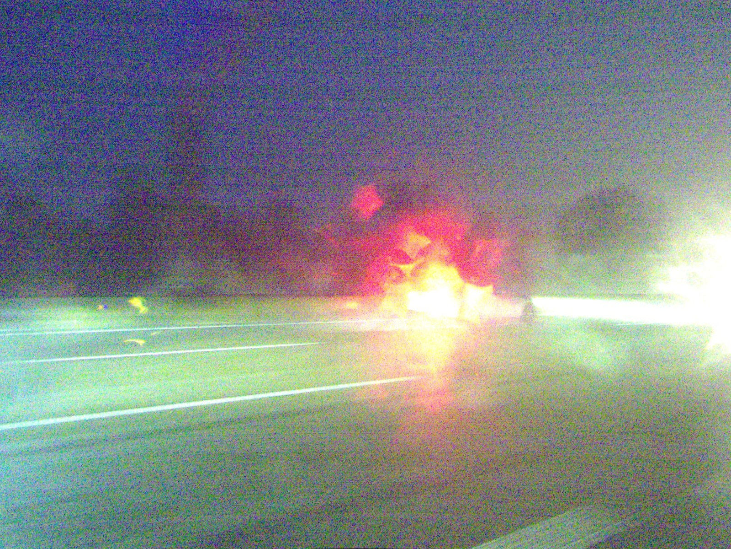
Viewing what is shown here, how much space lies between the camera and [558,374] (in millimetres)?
7045

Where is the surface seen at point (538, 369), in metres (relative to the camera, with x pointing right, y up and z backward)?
(2.85, -1.50, -7.42)

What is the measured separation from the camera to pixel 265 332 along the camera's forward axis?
10.7 m

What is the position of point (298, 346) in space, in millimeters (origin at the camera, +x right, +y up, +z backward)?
(-1367, -1395, -9070)

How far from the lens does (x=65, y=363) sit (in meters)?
7.01

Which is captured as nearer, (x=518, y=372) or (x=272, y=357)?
(x=518, y=372)

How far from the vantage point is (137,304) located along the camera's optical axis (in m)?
12.6

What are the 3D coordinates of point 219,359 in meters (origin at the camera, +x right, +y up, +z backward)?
(-2.50, -1.40, -7.65)

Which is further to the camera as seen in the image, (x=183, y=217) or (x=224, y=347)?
(x=183, y=217)

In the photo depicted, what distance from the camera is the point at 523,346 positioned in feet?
32.4

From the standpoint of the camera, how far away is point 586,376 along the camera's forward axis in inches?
274

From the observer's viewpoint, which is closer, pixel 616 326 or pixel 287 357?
pixel 287 357

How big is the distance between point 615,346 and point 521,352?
284cm

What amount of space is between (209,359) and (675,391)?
7.03 m

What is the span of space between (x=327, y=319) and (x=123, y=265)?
4739cm

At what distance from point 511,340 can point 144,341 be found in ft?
26.6

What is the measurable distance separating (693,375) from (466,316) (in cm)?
724

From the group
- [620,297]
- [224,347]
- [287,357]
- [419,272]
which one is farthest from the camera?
[620,297]

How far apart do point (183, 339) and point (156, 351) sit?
1.41 meters

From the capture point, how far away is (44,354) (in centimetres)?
761

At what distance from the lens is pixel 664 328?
44.4ft

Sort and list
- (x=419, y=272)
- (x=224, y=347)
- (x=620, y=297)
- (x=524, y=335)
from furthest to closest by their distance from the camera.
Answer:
(x=620, y=297) > (x=419, y=272) > (x=524, y=335) > (x=224, y=347)

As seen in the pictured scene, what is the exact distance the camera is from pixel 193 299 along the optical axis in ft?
43.8
